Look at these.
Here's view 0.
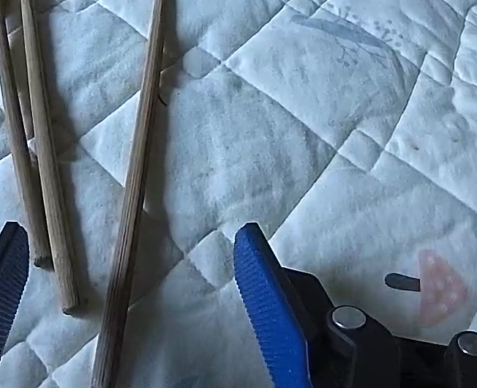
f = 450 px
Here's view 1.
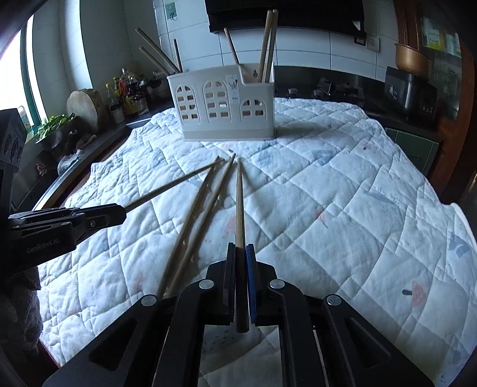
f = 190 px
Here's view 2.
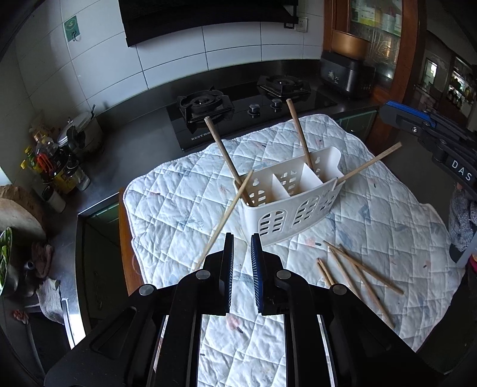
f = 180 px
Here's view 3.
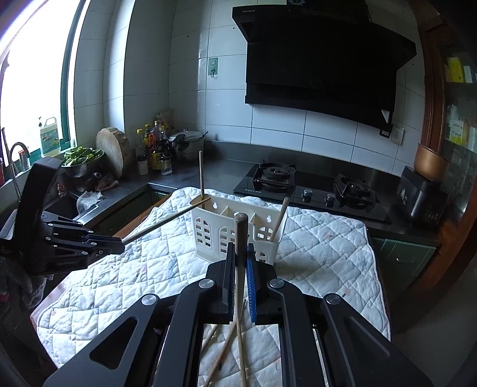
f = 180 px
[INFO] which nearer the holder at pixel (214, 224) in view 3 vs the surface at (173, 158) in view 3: the holder at pixel (214, 224) in view 3
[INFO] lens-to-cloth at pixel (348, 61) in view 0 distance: 21cm
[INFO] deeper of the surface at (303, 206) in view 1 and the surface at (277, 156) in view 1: the surface at (277, 156) in view 1
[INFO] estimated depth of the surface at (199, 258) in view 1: 16cm
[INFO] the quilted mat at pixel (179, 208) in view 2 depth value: 41cm
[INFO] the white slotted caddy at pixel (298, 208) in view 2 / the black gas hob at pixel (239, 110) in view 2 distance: 59cm
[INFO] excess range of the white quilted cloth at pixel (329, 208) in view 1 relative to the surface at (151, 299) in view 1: 13cm
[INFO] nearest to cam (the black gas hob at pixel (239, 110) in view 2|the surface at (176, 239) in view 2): the surface at (176, 239) in view 2
